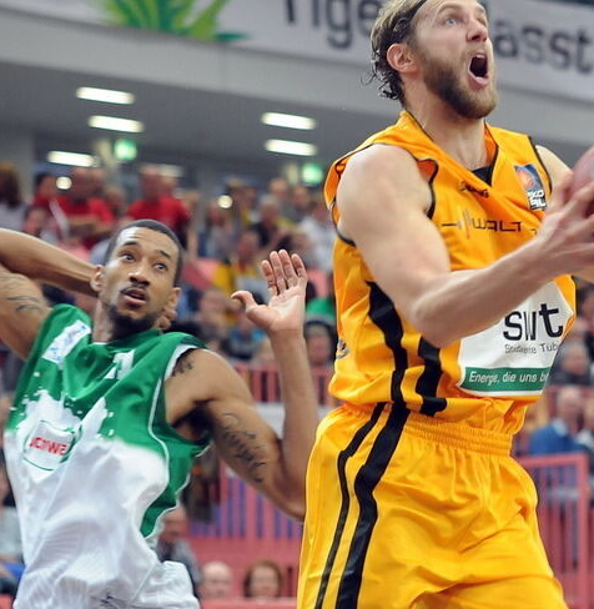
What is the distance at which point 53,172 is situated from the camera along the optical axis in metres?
23.5

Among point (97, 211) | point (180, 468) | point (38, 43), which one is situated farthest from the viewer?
point (38, 43)

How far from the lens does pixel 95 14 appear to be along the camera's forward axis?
19830 mm

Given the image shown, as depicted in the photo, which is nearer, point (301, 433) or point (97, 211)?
point (301, 433)

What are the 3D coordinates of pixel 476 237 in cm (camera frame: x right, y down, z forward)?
(48, -18, 517)

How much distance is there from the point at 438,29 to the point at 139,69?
15.6 m

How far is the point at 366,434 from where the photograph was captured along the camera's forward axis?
5.19 metres

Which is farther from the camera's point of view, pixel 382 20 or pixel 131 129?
pixel 131 129

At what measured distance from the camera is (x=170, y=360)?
5.89 m

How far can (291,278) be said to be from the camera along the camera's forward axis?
5.90 m

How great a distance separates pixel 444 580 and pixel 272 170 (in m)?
20.4

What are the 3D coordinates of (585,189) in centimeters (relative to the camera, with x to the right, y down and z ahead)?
(62, -25, 411)

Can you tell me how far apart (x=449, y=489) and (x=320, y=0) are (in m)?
16.5

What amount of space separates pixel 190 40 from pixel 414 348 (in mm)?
16196

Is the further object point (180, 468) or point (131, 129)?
point (131, 129)

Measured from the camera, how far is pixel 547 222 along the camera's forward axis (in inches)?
164

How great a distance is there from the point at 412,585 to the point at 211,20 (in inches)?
637

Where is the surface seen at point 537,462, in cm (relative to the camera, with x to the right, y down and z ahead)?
(179, 118, 1433)

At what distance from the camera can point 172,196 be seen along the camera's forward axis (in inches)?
661

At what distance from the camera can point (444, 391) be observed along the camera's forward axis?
5150mm

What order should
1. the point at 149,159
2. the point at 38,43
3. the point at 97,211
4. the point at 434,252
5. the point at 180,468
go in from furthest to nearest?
1. the point at 149,159
2. the point at 38,43
3. the point at 97,211
4. the point at 180,468
5. the point at 434,252

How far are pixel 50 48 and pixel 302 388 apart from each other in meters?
14.7

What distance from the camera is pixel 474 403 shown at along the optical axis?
5.14 m
